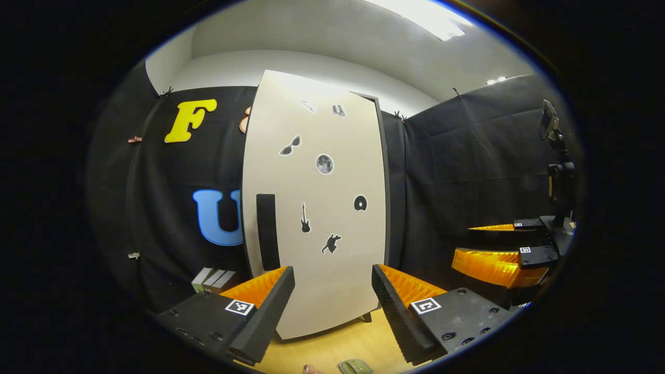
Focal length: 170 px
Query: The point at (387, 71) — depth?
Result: 137 centimeters
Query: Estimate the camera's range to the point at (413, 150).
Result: 113 centimeters
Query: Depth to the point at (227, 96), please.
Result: 71 centimeters
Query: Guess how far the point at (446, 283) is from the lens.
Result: 69 centimeters
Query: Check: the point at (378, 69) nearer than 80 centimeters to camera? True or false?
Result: False
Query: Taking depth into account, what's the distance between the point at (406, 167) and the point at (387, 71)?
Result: 135 centimeters
